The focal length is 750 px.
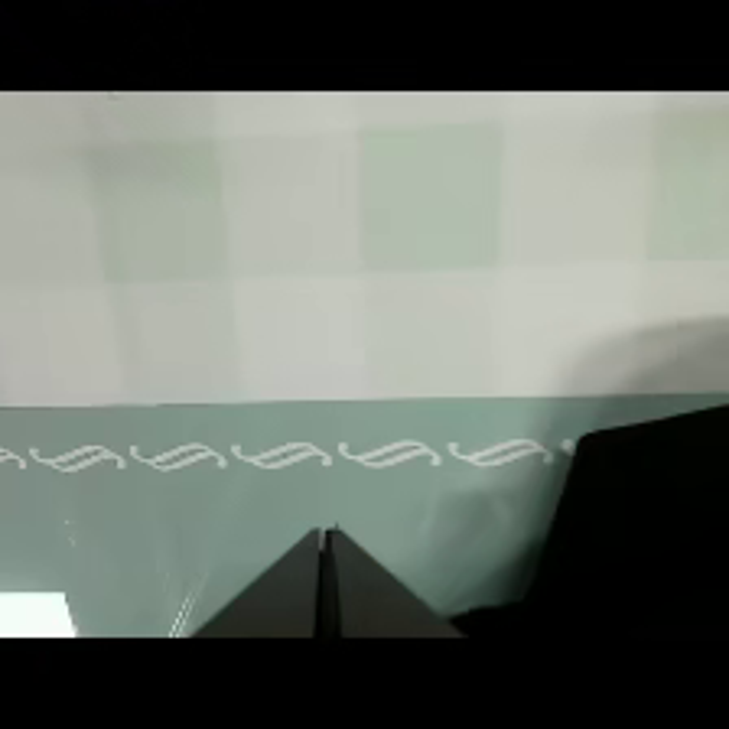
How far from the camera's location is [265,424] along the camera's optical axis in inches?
9.90

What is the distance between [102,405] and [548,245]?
0.154 meters

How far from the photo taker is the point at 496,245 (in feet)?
0.732

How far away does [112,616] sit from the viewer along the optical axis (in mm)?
287

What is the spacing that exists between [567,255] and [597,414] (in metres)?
0.053

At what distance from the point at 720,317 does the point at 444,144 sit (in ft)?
0.322

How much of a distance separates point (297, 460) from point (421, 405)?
46mm

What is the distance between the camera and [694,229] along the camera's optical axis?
217 millimetres

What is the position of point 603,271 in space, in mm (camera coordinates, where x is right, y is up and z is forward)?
(86, 40, 223)

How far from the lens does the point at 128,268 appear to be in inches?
9.29

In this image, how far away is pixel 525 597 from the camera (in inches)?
10.41

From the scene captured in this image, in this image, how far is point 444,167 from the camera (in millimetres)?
216

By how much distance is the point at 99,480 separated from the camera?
0.269 metres

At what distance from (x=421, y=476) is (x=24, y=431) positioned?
0.460ft

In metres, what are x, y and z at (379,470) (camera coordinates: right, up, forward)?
(0.021, -0.022, 0.253)

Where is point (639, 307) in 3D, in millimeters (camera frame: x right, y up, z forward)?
(98, 29, 226)

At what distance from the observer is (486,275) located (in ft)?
0.743

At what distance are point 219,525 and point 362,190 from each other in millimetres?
126
